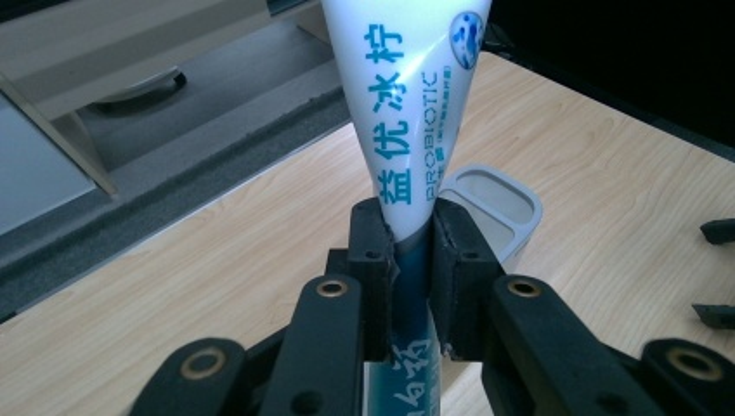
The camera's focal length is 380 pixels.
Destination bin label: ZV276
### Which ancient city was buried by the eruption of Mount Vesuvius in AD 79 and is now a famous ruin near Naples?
The city was Pompeii.

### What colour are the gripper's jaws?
Black

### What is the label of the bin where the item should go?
The destination bin label is ZV276.

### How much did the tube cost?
Can't tell from the photo

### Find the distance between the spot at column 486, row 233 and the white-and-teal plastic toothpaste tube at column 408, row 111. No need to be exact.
0.22 meters

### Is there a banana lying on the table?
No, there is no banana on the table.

